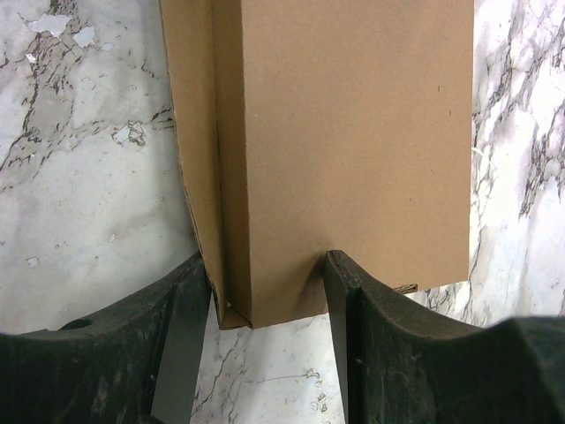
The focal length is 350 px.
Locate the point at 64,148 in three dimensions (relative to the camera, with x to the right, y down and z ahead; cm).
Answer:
(-8.4, -2.5, 13.1)

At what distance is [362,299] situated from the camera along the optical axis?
9.1cm

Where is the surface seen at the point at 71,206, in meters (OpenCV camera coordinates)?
(-0.083, -0.003, 0.133)

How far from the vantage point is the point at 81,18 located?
0.131m

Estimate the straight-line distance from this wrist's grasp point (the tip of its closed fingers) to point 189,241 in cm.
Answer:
3.6

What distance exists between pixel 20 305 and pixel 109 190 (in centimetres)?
5.3

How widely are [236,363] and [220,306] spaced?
49mm

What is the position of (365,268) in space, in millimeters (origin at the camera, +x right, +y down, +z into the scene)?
(38, 25, 160)

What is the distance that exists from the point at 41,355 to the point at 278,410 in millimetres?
164

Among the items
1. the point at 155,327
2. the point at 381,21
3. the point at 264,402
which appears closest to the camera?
the point at 155,327

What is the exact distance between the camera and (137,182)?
0.470 ft

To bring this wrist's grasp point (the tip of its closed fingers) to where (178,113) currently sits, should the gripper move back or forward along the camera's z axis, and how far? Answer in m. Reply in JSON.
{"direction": "back", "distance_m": 0.020}

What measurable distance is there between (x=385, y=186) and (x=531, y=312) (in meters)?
0.219

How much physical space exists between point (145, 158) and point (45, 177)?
3.6 cm

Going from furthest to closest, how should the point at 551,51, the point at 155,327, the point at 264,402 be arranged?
1. the point at 551,51
2. the point at 264,402
3. the point at 155,327

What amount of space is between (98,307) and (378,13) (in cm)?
17.1

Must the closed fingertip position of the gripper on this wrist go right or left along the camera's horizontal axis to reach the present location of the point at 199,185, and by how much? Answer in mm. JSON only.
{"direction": "left", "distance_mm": 26}

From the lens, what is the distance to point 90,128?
134 mm

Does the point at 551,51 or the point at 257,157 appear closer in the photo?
the point at 257,157

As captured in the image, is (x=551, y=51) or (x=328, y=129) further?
(x=551, y=51)

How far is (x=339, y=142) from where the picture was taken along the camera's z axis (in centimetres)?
14.7

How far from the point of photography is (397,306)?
85 mm

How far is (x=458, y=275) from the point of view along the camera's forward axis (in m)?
0.189

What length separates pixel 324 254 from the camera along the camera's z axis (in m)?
0.149

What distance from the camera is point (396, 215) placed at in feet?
0.542

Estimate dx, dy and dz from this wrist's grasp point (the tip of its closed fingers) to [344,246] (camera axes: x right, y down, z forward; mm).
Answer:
(33, -4, 4)

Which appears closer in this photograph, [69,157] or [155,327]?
[155,327]
